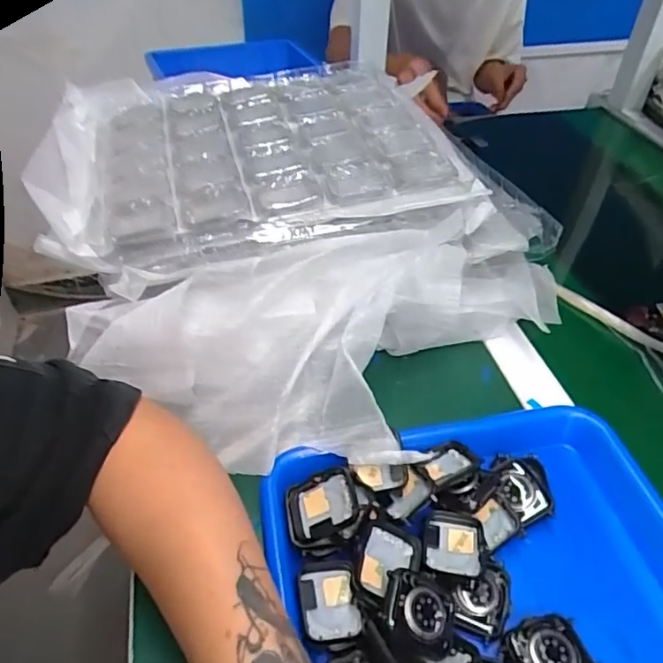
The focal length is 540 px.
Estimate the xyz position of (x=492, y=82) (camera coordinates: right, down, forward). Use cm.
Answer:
(38.7, -59.6, 129.8)

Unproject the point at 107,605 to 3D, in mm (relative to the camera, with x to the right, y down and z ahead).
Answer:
(-403, 493, 973)

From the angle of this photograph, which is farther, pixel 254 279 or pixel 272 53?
pixel 272 53

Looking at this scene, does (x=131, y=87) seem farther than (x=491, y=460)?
Yes

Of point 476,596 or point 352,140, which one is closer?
point 476,596

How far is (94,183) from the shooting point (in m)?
0.426

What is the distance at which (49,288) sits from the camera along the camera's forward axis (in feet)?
5.016

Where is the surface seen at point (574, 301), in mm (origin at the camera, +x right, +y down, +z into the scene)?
(238, -29, 531)

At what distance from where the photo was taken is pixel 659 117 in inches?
32.73

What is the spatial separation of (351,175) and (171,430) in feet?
0.798

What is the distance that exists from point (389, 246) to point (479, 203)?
88 millimetres

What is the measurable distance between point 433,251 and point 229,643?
30.3 cm

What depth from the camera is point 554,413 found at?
0.397m

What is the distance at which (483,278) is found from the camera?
0.451 meters

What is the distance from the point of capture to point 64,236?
380 millimetres

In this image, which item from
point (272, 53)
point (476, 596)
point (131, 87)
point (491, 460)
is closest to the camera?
point (476, 596)

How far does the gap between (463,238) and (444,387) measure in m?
0.123

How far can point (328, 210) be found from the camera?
404mm

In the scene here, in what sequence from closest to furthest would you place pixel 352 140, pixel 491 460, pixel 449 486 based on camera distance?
pixel 449 486 → pixel 491 460 → pixel 352 140

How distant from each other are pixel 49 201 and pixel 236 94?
24.9 centimetres

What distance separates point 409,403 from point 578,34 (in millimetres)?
1430

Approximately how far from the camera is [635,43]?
820 mm

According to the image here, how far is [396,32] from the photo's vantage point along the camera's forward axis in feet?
4.644
